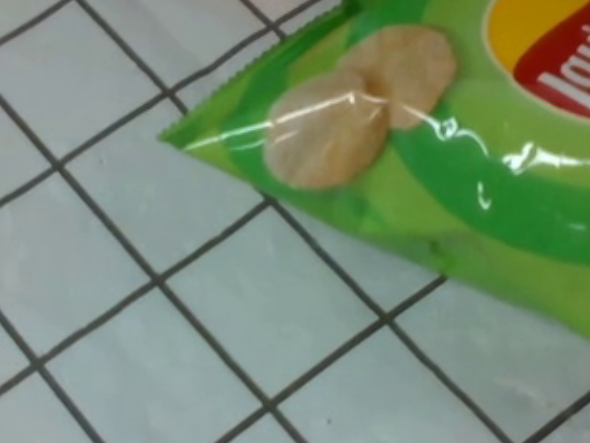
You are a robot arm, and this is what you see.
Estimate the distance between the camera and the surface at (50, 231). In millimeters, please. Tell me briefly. About 318 millimetres from the camera.
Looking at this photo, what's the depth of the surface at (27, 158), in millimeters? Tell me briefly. 331 millimetres, roughly.
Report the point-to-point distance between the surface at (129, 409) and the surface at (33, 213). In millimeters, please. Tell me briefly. ~66 millimetres
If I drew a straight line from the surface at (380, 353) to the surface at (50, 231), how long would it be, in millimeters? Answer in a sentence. The distance is about 96 millimetres.
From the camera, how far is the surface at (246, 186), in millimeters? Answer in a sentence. The camera is 328 millimetres from the surface at (246, 186).
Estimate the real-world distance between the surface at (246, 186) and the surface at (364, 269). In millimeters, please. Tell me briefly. Somewhere around 42 millimetres.
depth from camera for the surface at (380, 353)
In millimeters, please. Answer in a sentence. The depth is 302 millimetres.
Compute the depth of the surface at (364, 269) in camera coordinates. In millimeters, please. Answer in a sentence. The camera is 316 millimetres from the surface at (364, 269).
